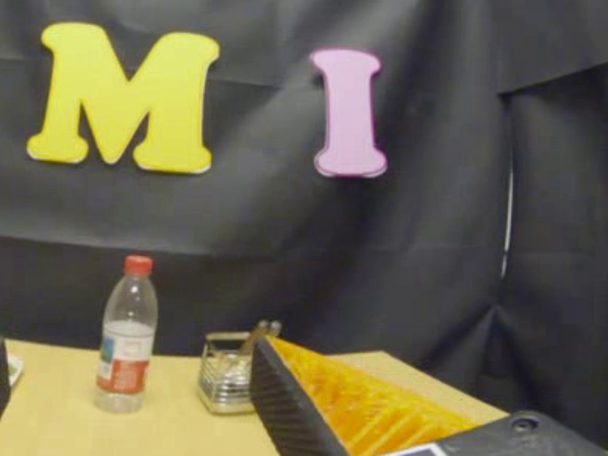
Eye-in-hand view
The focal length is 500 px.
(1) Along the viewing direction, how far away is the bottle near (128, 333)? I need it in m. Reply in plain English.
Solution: The depth of the bottle near (128, 333) is 0.534 m.
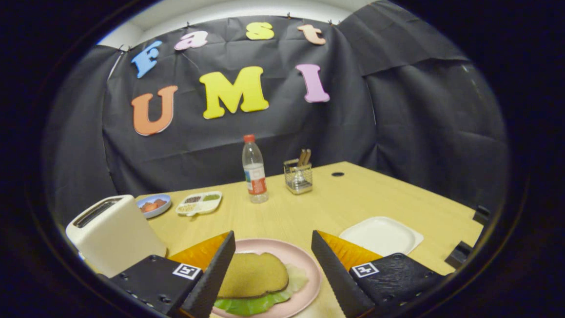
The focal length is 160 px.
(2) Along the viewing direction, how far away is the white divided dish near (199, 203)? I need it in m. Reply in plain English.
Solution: The depth of the white divided dish near (199, 203) is 0.468 m.
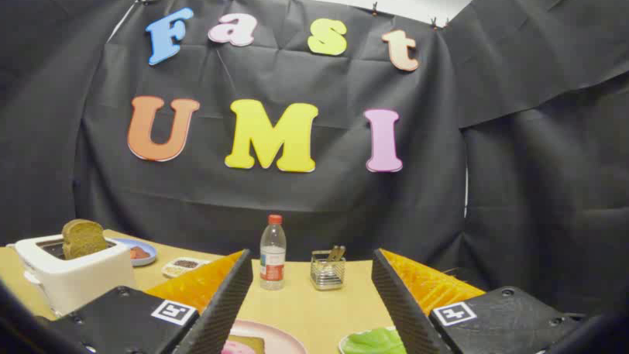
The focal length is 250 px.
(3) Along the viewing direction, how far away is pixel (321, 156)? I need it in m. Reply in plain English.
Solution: The depth of pixel (321, 156) is 1.004 m.
